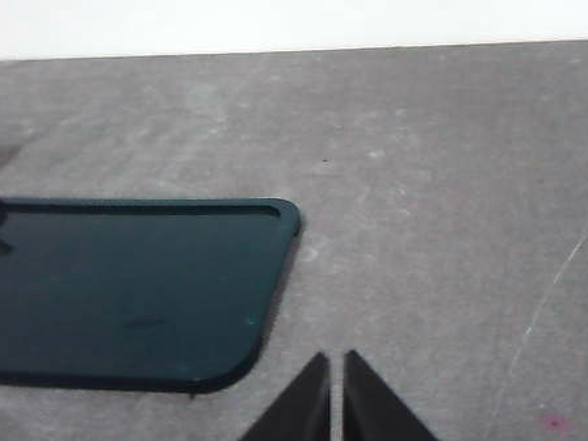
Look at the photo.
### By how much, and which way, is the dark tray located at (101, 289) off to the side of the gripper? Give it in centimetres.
About 13.4 cm to the left.

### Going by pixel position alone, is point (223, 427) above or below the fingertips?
Point (223, 427) appears below the fingertips in the 2D image.

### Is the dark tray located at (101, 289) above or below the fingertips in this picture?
In the picture, the dark tray located at (101, 289) is above the fingertips.

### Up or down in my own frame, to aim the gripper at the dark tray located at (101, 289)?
In the gripper's own frame, the vertical direction toward the dark tray located at (101, 289) is down.

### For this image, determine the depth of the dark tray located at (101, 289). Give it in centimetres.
The camera is 34.1 cm from the dark tray located at (101, 289).

